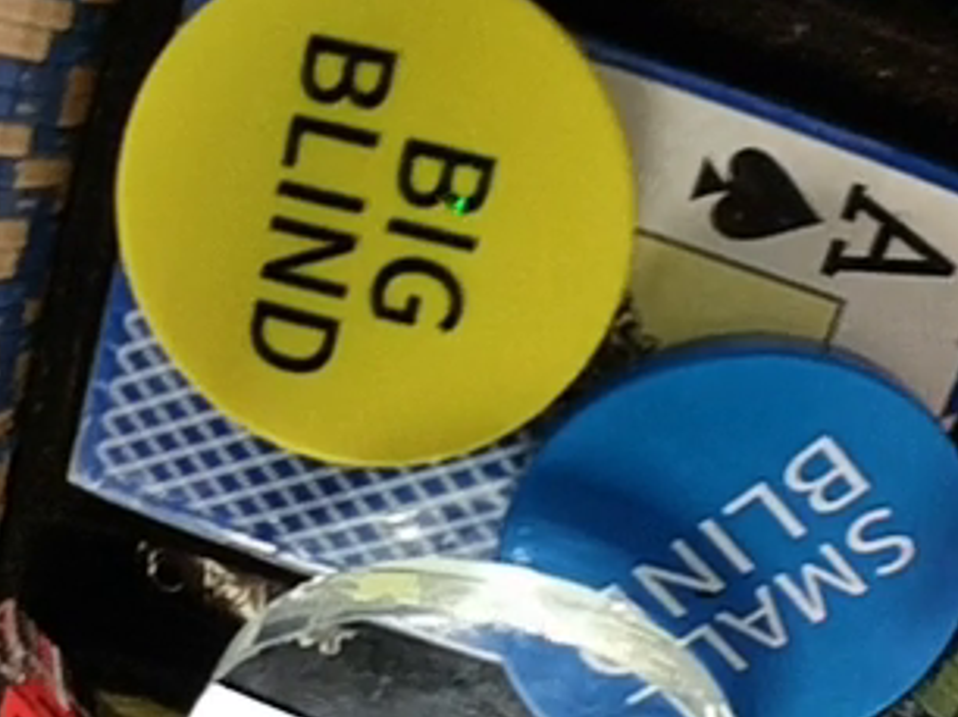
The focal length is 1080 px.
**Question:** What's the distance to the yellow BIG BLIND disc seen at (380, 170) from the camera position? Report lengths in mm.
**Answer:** The yellow BIG BLIND disc seen at (380, 170) appears at a camera distance of 99 mm.

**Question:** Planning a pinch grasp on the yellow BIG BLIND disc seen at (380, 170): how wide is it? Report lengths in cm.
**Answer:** The width of the yellow BIG BLIND disc seen at (380, 170) is 5.0 cm.

